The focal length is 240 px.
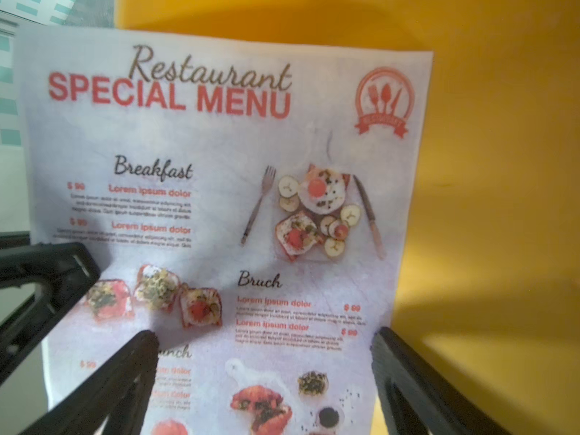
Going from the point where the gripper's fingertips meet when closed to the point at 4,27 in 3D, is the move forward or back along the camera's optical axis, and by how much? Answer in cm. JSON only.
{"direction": "forward", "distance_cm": 33.0}

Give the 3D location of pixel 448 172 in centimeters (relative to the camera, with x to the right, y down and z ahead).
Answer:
(5.2, -1.4, 8.8)

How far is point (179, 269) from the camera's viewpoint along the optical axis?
9.3 cm

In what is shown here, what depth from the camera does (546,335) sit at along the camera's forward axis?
0.080 metres

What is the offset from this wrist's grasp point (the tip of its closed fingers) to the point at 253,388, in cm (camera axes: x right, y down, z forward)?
(-0.6, 1.9, 0.8)

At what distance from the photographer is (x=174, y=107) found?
0.269ft

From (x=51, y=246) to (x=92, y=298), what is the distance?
25mm

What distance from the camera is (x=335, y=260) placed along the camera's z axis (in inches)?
3.80

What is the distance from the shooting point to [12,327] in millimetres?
73

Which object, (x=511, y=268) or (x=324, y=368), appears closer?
(x=511, y=268)

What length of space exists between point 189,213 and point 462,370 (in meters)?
0.110

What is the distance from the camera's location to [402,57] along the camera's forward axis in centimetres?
8.6

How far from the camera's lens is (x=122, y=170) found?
3.31 inches

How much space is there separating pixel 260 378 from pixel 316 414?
28 millimetres

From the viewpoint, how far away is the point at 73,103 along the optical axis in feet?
0.257

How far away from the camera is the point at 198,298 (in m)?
0.096

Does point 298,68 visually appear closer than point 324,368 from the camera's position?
Yes

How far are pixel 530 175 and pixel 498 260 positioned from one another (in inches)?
0.97

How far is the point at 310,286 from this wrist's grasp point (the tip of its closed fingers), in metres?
0.029

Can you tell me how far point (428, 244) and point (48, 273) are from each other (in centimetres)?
13.9

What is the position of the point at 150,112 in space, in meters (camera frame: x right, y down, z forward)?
(-0.050, -0.035, 0.081)

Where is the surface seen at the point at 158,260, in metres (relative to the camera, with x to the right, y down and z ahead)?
(-0.052, 0.016, 0.092)

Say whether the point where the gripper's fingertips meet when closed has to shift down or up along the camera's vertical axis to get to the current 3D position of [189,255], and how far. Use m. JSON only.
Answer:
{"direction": "up", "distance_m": 0.034}

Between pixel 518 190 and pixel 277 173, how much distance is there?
0.072 meters
